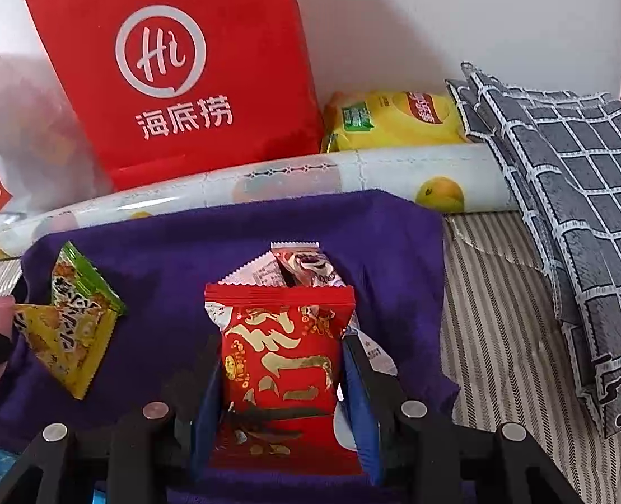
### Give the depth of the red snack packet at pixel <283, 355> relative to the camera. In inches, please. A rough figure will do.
About 4 in.

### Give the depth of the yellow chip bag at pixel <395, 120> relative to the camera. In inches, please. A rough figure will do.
About 12 in.

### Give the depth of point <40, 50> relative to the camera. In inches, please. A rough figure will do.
About 11 in.

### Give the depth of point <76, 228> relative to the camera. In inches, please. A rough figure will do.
About 11 in.

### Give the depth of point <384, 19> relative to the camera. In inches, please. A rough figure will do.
About 12 in.

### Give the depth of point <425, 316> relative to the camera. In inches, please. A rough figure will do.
About 7 in.

